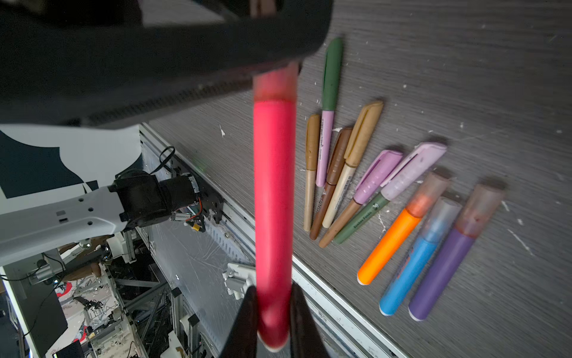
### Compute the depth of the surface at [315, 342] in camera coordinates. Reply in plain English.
It's roughly 60 mm from the lens.

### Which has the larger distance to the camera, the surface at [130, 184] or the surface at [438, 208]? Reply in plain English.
The surface at [130, 184] lies farther out.

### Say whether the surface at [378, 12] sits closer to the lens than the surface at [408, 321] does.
yep

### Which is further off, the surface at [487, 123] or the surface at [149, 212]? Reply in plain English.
The more distant is the surface at [149, 212].

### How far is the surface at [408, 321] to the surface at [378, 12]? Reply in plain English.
I get 279 mm.

